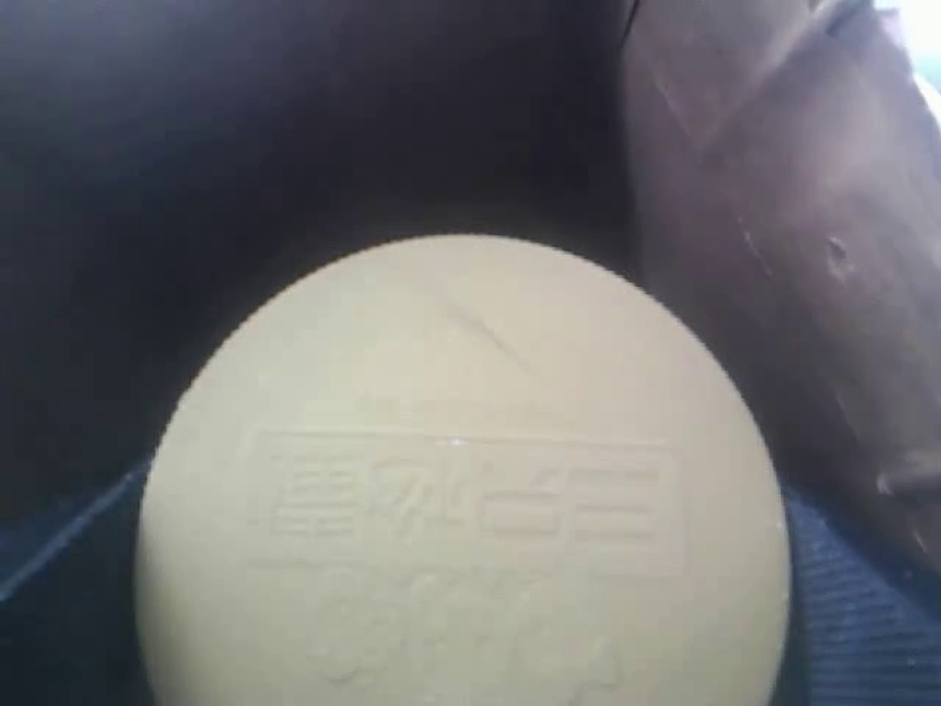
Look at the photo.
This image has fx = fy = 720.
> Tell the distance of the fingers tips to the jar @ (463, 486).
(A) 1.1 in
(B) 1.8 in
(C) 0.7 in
B
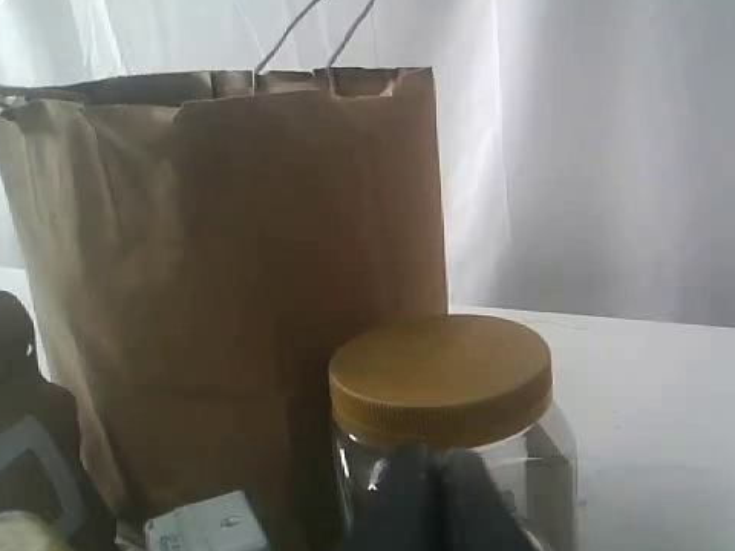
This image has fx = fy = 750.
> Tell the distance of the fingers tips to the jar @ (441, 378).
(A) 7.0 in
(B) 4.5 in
A
